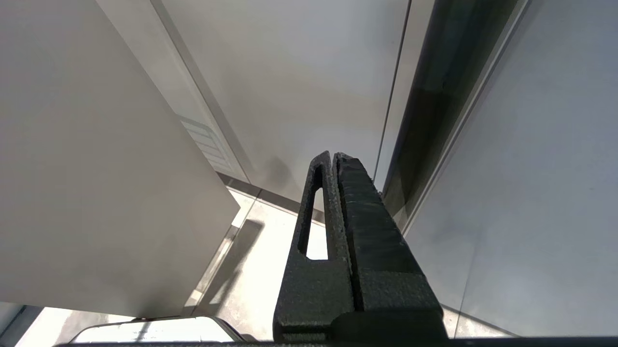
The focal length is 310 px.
Tell me which of the point at (254, 222) and the point at (48, 148) sits nearer to the lens.

the point at (48, 148)

Tell me which of the point at (118, 310) and the point at (458, 151) sits nearer to the lens.

the point at (458, 151)

Tell me which of the point at (456, 149) and the point at (598, 82) sits nearer to the lens.

the point at (598, 82)

The point at (118, 310) is how far from the point at (598, 82)? Use mm. A rough figure will do.

approximately 650 millimetres

Based on this photo, what's the distance between the point at (254, 222) and the point at (458, 151)? Use mm. A rough figure will do.

approximately 661 millimetres

What's the range from the camera to the point at (228, 85)? Use mm. A rough figure will do.

approximately 482 millimetres

Measure the point at (48, 148) to the point at (456, 149), straight line. Use mm. A rough figure will do.

approximately 406 millimetres

